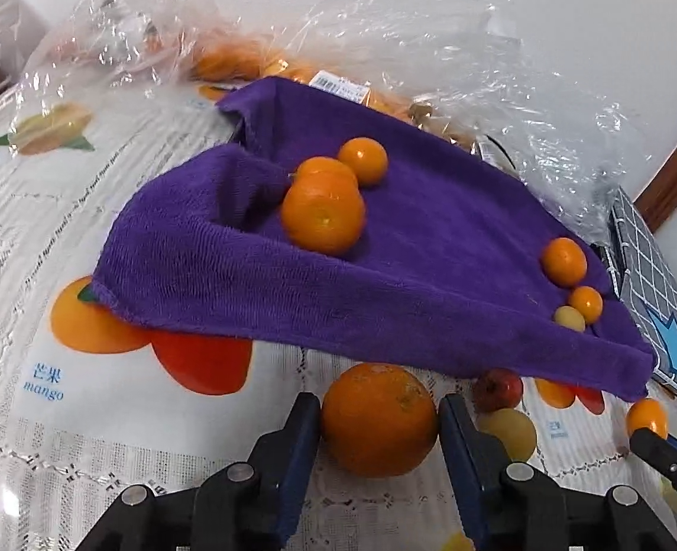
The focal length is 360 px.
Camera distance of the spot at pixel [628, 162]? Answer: 0.301 metres
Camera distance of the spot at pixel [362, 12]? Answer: 0.323 metres
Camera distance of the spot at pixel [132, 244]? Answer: 0.121 metres
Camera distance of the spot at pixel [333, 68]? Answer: 0.338 metres
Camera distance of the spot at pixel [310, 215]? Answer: 0.162 metres
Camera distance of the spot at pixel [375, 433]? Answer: 0.101 metres
